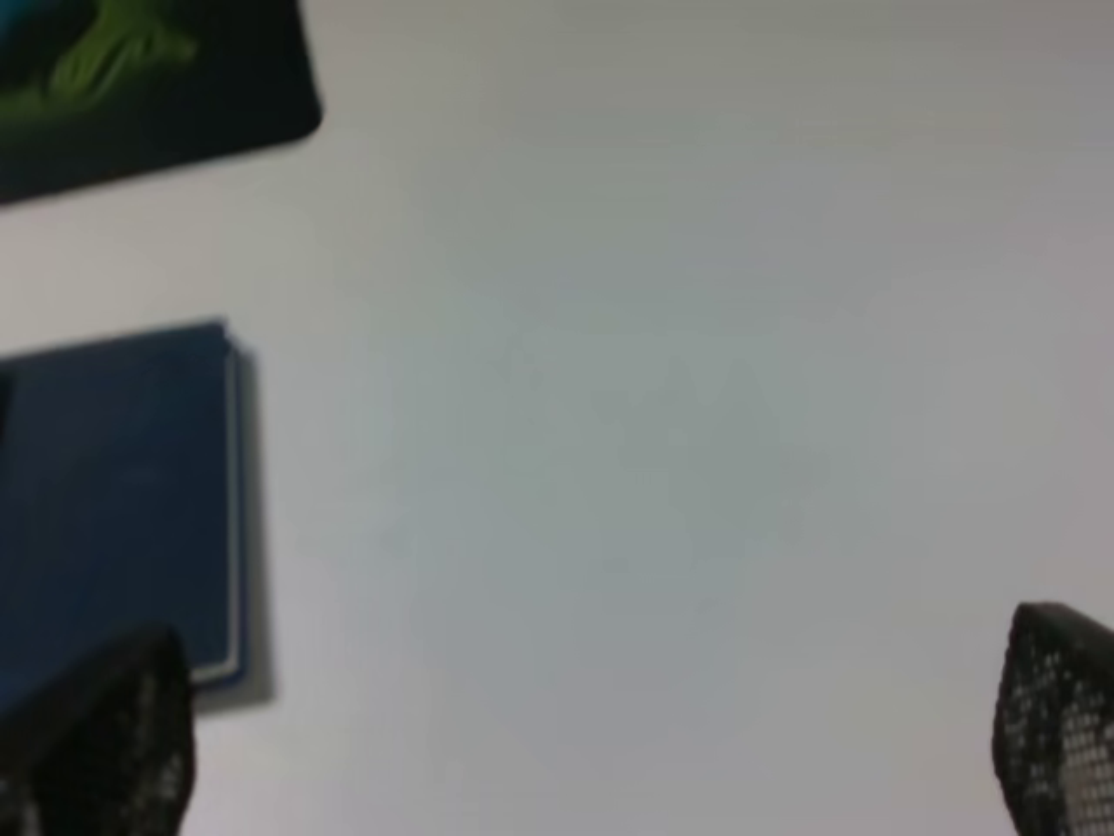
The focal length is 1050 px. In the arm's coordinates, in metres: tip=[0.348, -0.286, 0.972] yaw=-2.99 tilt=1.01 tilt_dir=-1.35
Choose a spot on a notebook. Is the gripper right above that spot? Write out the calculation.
Notebook: pixel (122, 497)
Going straight down, the gripper lands: below the image
Error right in the image ≈ -0.188 m
Error up in the image ≈ 0.162 m
Image right, in the arm's axes = (cos(yaw), sin(yaw)) = (cos(-2.99), sin(-2.99)) = (-0.989, -0.151)
Image up, in the arm's axes = (-sin(yaw), cos(yaw)) = (0.151, -0.989)
Move = error right * image right + error up * image up = -0.188 * (-0.989, -0.151) + 0.162 * (0.151, -0.989) = (0.210, -0.132) m
Goal = tip + move = (0.348, -0.286) + (0.210, -0.132) = (0.558, -0.418) m
Length of the move = sqrt(0.210^2 + (-0.132)^2) = 0.248 m
Lined up (within 0.02 m)? 0.248 >= 0.02, so no
